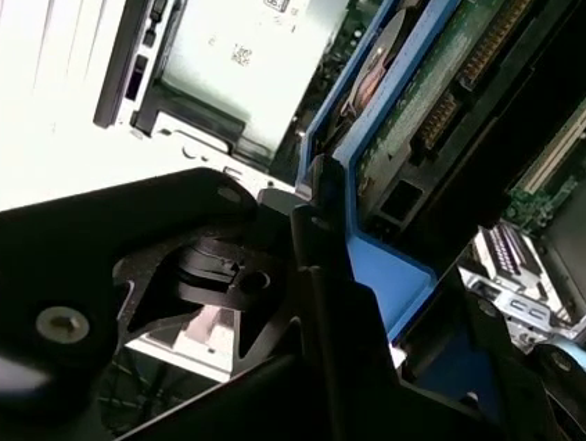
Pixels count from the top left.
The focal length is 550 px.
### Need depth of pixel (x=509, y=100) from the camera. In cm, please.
11.8

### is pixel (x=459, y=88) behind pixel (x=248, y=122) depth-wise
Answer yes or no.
no

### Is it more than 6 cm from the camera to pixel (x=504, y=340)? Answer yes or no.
yes

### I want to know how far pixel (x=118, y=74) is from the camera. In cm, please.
30.6

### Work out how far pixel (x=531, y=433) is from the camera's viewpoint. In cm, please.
8.3

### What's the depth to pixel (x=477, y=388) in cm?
9.9

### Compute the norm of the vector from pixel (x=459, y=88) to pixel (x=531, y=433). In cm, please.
7.4

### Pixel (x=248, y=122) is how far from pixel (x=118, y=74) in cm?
7.4

